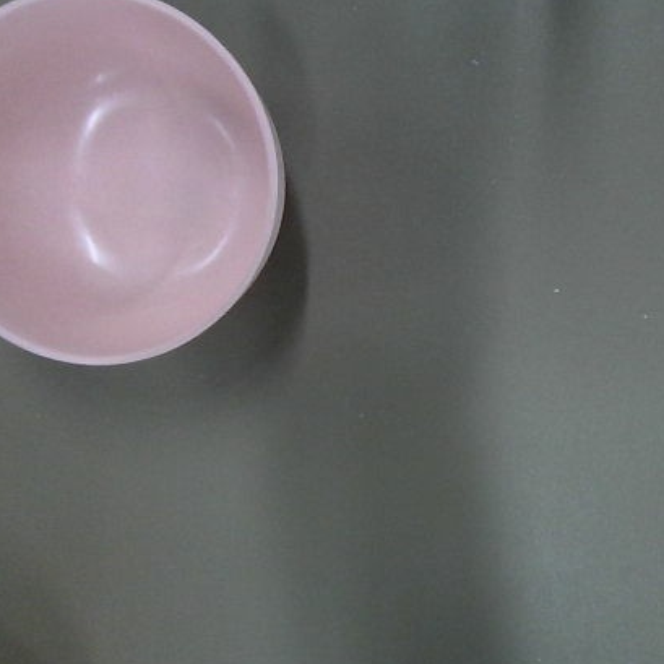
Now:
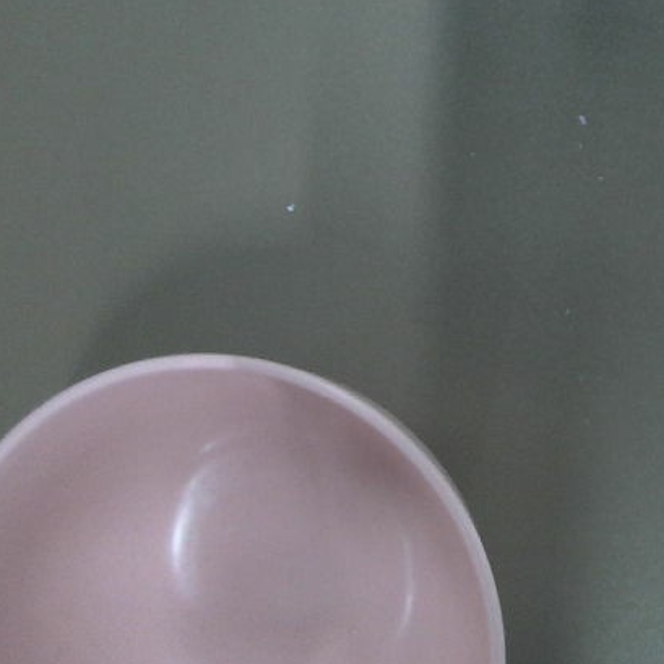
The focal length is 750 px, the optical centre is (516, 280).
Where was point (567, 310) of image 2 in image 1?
[353, 5]
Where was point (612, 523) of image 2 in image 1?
[387, 155]
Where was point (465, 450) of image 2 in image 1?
[284, 106]
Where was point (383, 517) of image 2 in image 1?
[229, 152]
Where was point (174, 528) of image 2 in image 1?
[83, 160]
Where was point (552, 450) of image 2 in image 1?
[345, 104]
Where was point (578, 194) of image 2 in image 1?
out of view
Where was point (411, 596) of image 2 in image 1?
[249, 205]
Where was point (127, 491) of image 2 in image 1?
[47, 124]
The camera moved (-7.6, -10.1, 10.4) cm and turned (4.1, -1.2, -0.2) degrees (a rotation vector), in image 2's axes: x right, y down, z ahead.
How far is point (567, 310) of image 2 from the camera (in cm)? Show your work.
In image 1: (353, 5)
Lens distortion: small
Without the rotation = (353, 5) rotated by (-4.1, 1.2, 0.2) degrees = (374, 65)
Shift in y = 65 - 310 = -245 px
Pixels from centre = 65 - 280 = -215 px
Depth = (focal length · move down - pixels from centre · move ahead) / shift = (750 · (-10.1) - (-215) · 10.4) / (-245) = (-7575 - (-2236)) / (-245) = -5339 / (-245) = 21.8 cm
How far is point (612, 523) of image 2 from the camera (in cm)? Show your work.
In image 1: (387, 155)
Lens distortion: small
Without the rotation = (387, 155) rotated by (-4.1, 1.2, 0.2) degrees = (405, 210)
Shift in y = 210 - 523 = -313 px
Pixels from centre = 210 - 280 = -70 px
Depth = (focal length · move down - pixels from centre · move ahead) / shift = (750 · (-10.1) - (-70) · 10.4) / (-313) = (-7575 - (-728)) / (-313) = -6847 / (-313) = 21.9 cm
